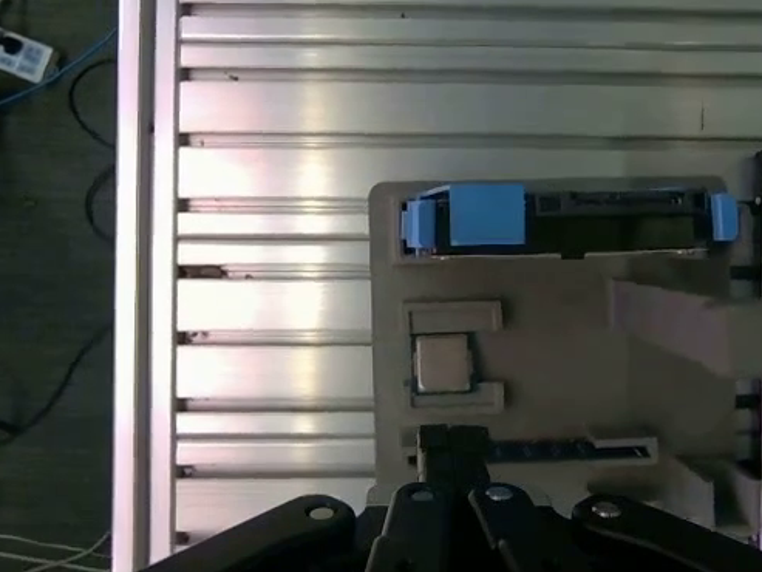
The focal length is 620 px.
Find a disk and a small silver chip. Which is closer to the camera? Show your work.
Disk: at (571, 212), depth: about 21.9 cm
Small silver chip: at (442, 365), depth: about 35.4 cm
Depths: 21.9 < 35.4
Answer: disk
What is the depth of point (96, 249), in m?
1.19
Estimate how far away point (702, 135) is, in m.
0.38
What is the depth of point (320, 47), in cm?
37.6
